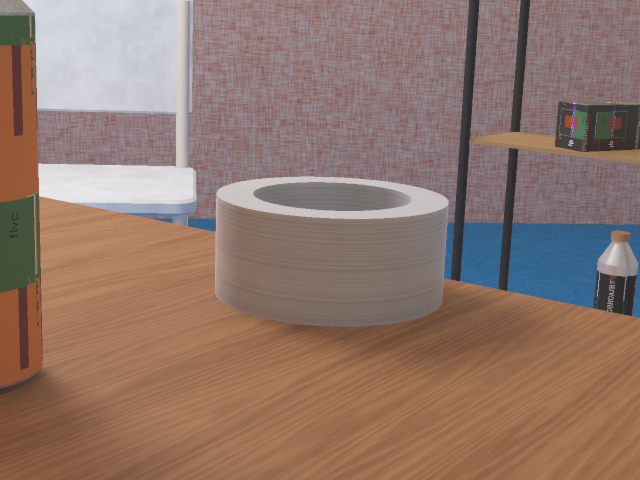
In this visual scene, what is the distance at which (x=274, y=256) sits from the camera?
0.45 meters

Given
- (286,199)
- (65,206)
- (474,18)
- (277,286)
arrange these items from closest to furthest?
(277,286)
(286,199)
(65,206)
(474,18)

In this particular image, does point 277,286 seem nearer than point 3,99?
No

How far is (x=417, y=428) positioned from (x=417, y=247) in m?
0.13

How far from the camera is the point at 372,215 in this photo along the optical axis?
1.477 ft

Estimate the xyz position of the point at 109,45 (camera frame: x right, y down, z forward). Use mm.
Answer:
(-450, -416, 2216)

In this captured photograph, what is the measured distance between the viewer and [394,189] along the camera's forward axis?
0.52 m

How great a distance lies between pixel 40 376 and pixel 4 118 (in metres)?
0.10

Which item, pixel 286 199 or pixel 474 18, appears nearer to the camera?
pixel 286 199

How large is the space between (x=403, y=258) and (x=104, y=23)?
1.88 metres

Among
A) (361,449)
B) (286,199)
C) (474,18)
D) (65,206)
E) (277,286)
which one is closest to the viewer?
(361,449)

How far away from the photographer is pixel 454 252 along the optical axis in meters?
1.78

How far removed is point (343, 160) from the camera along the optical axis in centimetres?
403.0

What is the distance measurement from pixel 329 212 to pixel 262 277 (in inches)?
1.62

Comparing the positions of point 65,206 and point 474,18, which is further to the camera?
point 474,18

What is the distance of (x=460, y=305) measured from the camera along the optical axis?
0.49 m

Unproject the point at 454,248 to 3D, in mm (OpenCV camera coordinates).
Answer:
(231, 15, 1776)

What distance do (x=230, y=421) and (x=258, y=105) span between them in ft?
11.98

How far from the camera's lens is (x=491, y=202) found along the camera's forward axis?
13.581 ft

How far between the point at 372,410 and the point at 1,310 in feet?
0.43

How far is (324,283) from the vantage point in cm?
44.7

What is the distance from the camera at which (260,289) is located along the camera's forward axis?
457 mm

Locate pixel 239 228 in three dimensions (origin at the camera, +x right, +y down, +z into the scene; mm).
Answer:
(-36, -5, 461)
